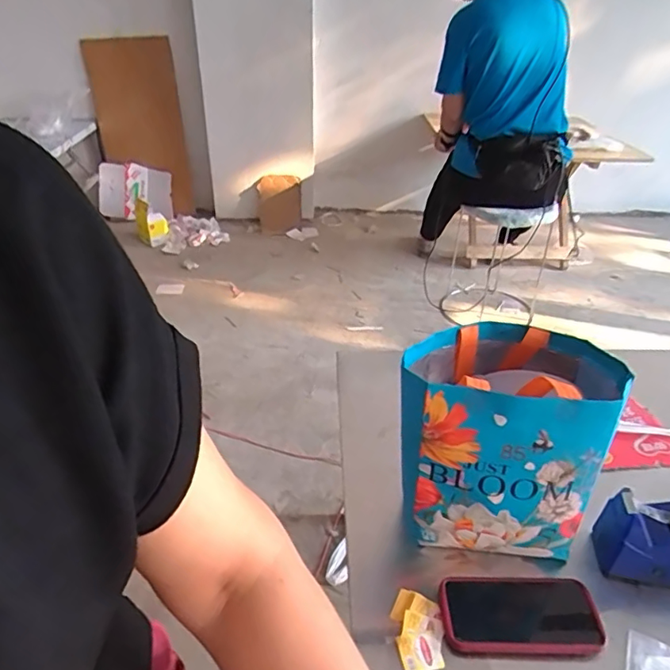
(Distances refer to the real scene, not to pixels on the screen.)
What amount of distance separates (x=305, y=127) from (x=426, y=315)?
1.193 metres

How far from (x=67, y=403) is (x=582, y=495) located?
581 millimetres

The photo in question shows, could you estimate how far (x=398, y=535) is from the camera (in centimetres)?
68.5

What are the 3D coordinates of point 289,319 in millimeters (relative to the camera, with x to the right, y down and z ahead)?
(-175, -55, 2028)

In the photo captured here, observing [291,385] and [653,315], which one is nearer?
[291,385]

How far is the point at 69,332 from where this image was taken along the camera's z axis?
195 millimetres

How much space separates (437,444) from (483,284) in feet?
6.008

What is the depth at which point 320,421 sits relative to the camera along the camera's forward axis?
5.251 ft

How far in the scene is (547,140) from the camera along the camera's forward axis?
66.72 inches

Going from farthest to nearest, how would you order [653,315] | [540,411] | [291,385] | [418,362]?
[653,315]
[291,385]
[418,362]
[540,411]

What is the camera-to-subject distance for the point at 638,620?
63.3 centimetres

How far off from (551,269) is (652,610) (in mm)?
2097

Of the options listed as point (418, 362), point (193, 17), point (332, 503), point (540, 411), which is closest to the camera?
point (540, 411)

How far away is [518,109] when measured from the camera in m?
1.675

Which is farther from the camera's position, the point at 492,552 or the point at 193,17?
the point at 193,17

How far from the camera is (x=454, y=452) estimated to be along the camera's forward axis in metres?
0.596

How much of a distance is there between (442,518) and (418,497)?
4.0 cm

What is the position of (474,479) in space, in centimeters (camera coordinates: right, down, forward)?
(15.9, 16.5, 60.5)

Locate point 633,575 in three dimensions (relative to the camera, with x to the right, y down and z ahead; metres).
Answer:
(0.359, 0.289, 0.636)

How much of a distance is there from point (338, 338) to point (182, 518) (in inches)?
67.80

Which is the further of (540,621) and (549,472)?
(540,621)

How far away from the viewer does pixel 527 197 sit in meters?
1.801

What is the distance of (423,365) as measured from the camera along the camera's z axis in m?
0.679
